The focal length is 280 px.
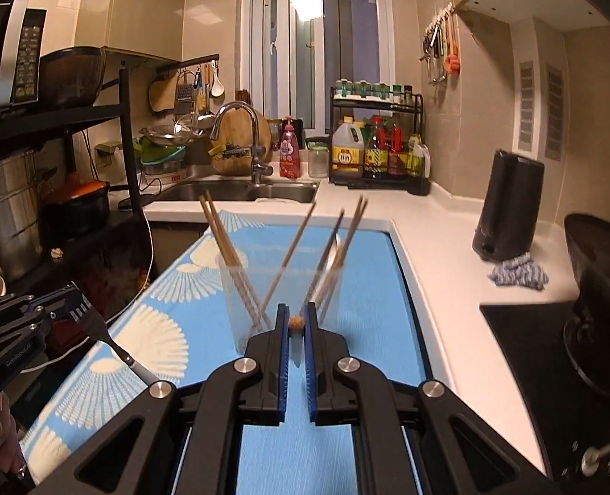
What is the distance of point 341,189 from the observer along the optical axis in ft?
3.416

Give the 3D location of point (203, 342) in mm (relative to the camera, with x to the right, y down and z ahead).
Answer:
(-158, 149, 390)

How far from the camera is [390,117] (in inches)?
41.80

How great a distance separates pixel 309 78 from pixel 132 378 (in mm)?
1393

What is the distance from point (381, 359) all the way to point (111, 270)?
3.121 ft

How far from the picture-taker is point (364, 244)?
68.6 cm

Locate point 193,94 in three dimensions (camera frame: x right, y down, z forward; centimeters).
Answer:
(-56.1, -78.5, 115.6)

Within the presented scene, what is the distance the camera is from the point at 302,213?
778 mm

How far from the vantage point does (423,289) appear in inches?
16.99

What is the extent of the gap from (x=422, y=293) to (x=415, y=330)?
6.3 cm

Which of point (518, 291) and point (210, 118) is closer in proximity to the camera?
point (518, 291)

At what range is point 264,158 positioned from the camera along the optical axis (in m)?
1.195

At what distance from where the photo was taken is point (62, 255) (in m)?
0.516

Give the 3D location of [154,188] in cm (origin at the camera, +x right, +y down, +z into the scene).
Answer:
(-67.5, -26.7, 107.5)

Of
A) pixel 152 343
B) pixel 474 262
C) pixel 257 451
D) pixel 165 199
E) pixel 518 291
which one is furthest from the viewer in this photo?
pixel 165 199

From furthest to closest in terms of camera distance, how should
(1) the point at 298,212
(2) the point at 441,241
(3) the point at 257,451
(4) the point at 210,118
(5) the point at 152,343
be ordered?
(4) the point at 210,118
(1) the point at 298,212
(2) the point at 441,241
(5) the point at 152,343
(3) the point at 257,451

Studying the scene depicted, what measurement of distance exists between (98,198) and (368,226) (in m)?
0.818

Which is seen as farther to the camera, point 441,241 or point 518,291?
point 441,241

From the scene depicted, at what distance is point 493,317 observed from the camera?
0.348 meters

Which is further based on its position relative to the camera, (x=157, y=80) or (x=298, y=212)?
(x=157, y=80)

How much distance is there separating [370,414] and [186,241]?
909mm

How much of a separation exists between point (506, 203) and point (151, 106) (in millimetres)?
1597

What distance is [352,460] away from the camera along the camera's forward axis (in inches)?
8.99
